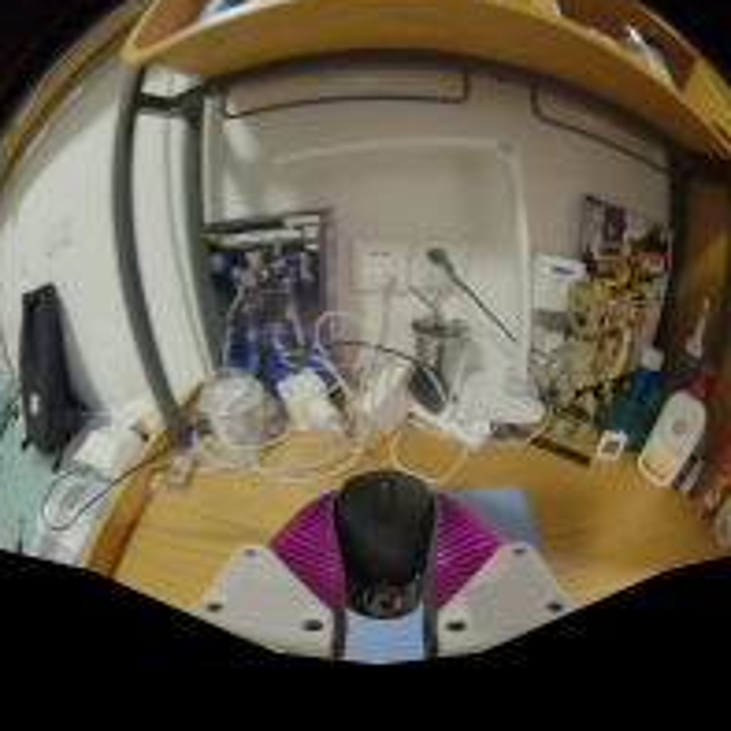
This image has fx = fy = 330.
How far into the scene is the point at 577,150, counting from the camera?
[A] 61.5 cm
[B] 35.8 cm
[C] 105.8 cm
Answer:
B
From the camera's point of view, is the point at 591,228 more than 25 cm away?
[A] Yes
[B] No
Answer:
A
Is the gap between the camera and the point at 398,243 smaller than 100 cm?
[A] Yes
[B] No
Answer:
A
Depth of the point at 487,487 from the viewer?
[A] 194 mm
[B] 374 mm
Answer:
B
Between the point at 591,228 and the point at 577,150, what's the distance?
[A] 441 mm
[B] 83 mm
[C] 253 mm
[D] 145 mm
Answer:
D
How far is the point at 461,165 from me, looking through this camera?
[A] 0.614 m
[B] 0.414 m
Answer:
B
